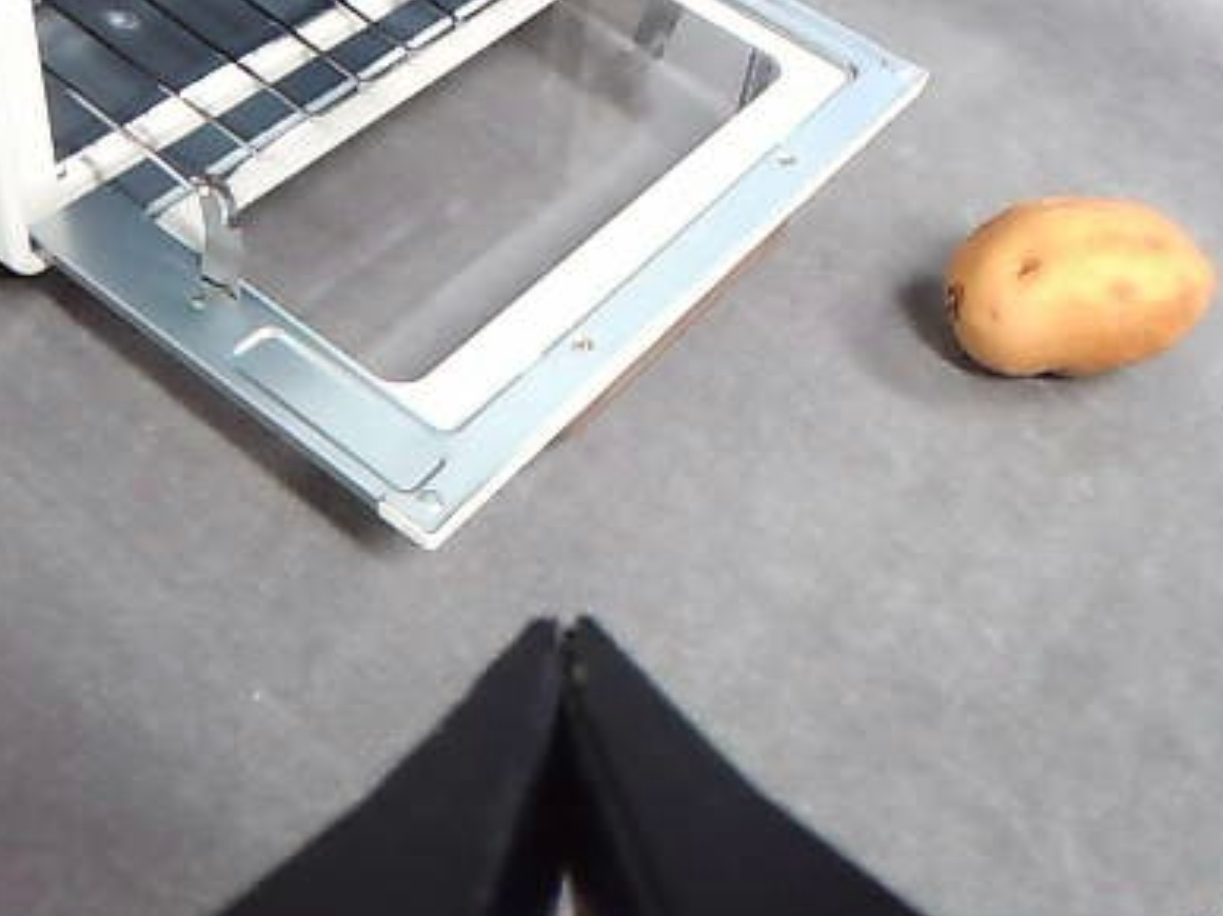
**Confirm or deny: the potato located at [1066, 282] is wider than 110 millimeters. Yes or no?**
no

